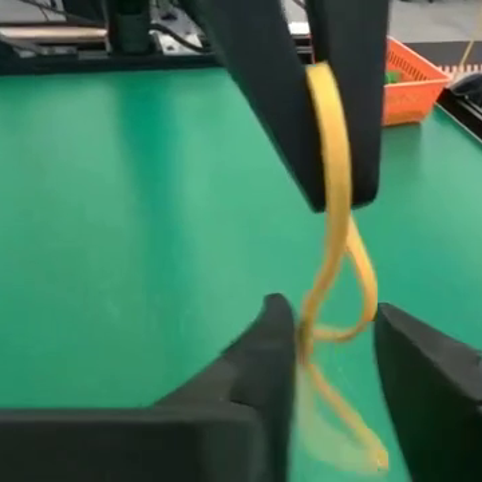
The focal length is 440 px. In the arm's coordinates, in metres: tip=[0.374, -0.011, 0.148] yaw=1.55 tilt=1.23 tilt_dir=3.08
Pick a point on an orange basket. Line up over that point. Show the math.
Orange basket: pixel (413, 95)
Going straight down, the gripper lands at: (339, 315)
Error right in the image ~ 0.124 m
Error up in the image ~ 0.392 m
Image right, in the arm's axes = (cos(yaw), sin(yaw)) = (cos(1.55), sin(1.55)) = (0.021, 1.000)
Image up, in the arm's axes = (-sin(yaw), cos(yaw)) = (-1.000, 0.021)
Move = error right * image right + error up * image up = 0.124 * (0.021, 1.000) + 0.392 * (-1.000, 0.021) = (-0.389, 0.132) m
New position = tip + move = (0.374, -0.011) + (-0.389, 0.132) = (-0.015, 0.121) m
Distance to move = sqrt((-0.389)**2 + 0.132**2) = 0.411 m
Lined up already (within 0.02 m)? 0.411 >= 0.02, so no
